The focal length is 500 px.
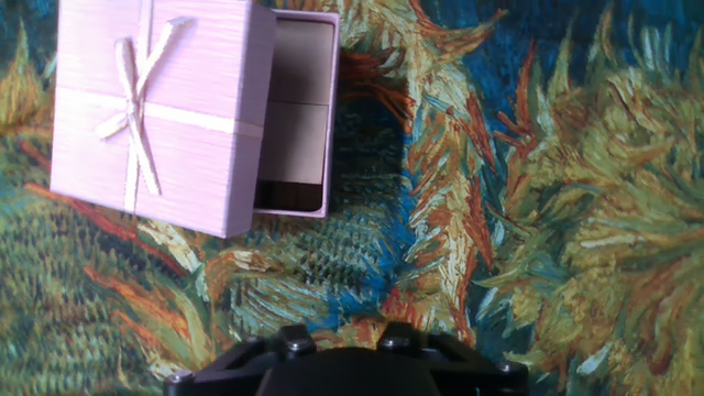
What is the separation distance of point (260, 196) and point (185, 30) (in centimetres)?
12.4

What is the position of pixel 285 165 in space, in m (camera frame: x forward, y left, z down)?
(0.357, 0.050, -0.020)

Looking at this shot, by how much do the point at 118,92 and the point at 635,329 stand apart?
448 millimetres

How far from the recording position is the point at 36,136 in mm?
407

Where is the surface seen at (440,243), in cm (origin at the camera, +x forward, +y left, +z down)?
(42.3, -7.3, 4.3)

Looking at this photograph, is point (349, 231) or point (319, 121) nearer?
point (319, 121)

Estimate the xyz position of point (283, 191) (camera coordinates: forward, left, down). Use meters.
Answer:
(0.373, 0.054, -0.001)

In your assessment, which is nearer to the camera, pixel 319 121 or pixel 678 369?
pixel 319 121

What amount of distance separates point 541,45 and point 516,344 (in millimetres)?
256

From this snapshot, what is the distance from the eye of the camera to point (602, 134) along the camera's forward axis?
1.399ft

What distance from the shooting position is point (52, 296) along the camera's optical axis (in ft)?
1.36

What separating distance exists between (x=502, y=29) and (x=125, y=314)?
0.40m

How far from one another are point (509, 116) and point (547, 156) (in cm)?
4.7

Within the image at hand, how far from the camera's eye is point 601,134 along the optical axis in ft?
1.40

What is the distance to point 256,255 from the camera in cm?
41.9

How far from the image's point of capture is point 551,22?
426 mm

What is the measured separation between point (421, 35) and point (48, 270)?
369 mm

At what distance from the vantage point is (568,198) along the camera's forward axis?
1.396 ft

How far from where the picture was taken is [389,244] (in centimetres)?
42.2

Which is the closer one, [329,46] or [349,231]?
[329,46]

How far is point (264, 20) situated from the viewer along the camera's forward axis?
1.020 ft
